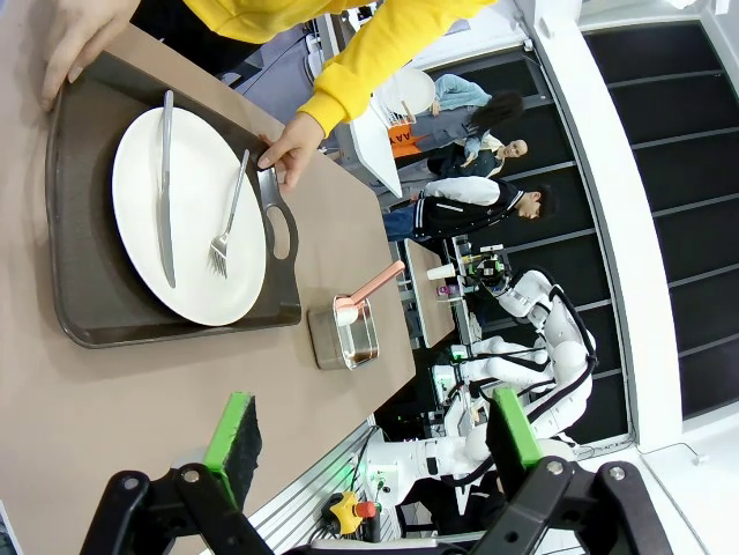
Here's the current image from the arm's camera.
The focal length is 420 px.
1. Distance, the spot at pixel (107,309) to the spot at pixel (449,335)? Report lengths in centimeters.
280cm.
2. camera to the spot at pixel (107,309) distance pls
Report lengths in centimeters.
32cm.
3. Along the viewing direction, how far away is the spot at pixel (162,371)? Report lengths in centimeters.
36cm.
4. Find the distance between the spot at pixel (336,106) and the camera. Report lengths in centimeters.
60cm.
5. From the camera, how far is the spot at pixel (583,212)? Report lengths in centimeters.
434cm.
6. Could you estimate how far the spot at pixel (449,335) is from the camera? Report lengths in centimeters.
297cm.
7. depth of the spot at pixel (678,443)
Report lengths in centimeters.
356cm.
